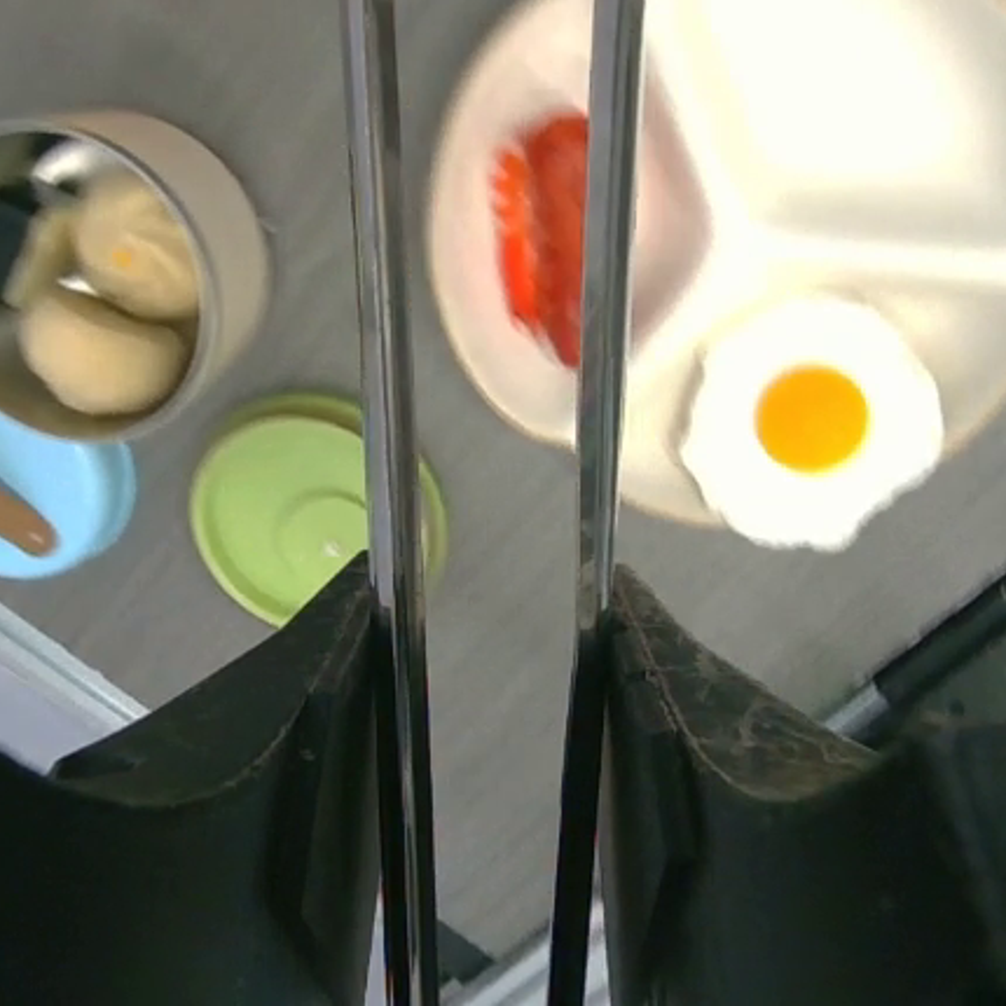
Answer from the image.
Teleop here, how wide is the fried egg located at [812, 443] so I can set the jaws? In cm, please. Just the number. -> 9.0
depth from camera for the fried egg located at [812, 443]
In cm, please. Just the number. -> 36.3
